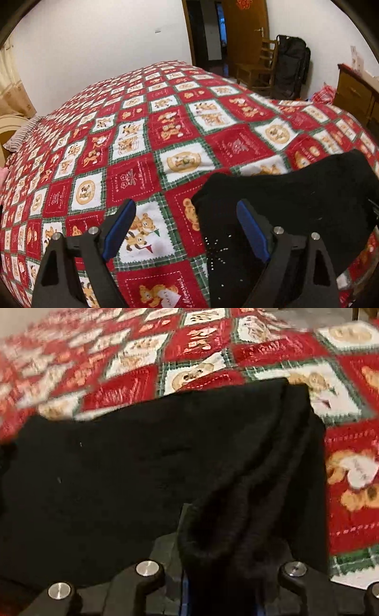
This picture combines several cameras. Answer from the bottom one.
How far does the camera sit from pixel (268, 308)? about 215.9 centimeters
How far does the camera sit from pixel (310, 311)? about 204.6 centimeters
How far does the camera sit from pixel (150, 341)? about 45.0 centimeters
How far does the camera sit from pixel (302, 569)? about 7.6 centimeters
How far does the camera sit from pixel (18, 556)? about 17.6 centimeters
